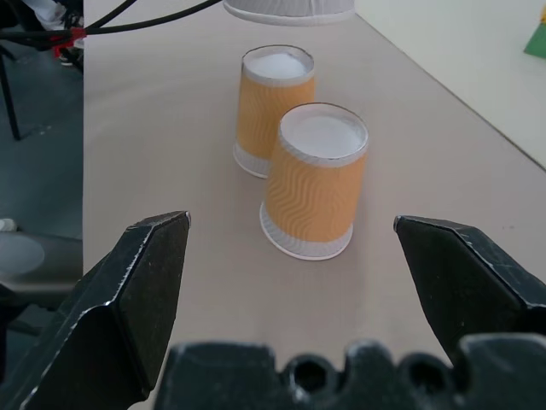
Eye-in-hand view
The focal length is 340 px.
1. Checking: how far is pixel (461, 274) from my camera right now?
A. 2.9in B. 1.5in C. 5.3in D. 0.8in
A
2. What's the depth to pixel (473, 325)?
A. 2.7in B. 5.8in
A
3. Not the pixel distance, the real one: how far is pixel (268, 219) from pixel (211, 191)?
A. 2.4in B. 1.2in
A
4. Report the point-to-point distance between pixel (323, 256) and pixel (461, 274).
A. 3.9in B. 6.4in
B
